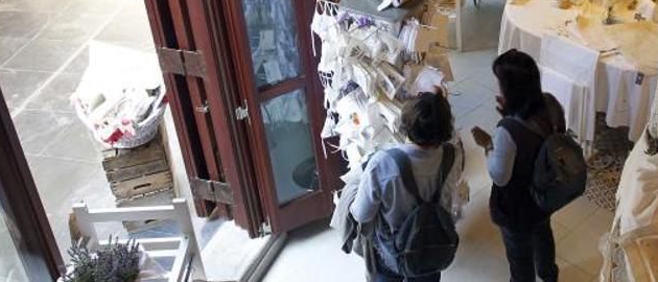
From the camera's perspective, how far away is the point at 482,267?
17.1 ft

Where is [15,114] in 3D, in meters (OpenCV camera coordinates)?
(-2.32, -0.21, 7.17)

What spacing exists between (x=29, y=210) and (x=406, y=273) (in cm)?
171

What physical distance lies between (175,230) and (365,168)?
69.6 inches

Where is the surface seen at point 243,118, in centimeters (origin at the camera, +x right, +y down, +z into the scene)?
(-46, -13, 513)

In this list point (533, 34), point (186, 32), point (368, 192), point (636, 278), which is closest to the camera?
point (636, 278)

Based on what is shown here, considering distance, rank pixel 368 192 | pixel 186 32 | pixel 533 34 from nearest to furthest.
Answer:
1. pixel 368 192
2. pixel 186 32
3. pixel 533 34

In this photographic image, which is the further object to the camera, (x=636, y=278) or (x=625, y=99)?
(x=625, y=99)

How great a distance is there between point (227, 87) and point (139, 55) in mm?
1306

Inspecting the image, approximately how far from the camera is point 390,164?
3853 mm

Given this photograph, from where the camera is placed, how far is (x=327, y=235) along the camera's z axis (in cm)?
565

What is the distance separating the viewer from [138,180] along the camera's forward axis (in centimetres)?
550

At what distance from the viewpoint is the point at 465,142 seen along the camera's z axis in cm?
631

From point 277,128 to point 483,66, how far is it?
2.47m

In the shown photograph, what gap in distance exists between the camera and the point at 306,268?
5425mm

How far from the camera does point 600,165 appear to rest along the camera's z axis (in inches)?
235

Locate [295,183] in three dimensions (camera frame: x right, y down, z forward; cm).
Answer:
(-20, 25, 559)

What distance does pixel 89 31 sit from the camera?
8405mm

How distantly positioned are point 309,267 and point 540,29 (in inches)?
84.2

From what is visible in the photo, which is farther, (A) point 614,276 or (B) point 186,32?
(B) point 186,32

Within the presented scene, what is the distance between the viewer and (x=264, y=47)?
16.7ft

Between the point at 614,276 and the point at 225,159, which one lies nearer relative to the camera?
the point at 614,276

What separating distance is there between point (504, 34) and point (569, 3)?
496mm
